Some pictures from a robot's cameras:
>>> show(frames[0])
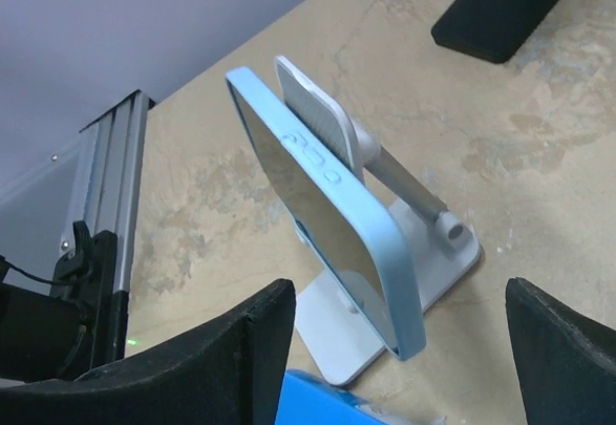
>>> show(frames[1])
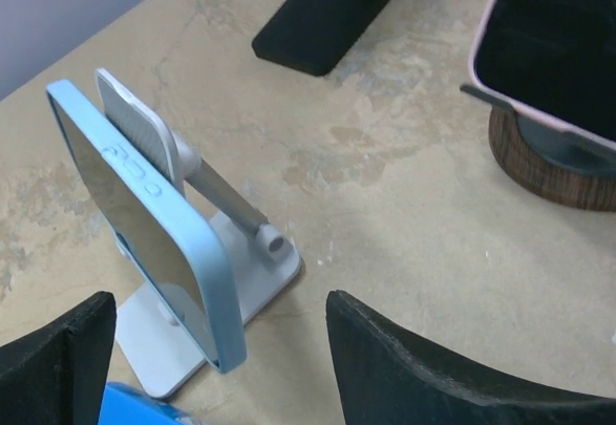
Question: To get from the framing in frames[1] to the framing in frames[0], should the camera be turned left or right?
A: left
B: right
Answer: A

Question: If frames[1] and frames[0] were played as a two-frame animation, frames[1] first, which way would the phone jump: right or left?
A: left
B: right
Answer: B

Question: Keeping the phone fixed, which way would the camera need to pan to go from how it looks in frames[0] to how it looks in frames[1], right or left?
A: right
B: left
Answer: A

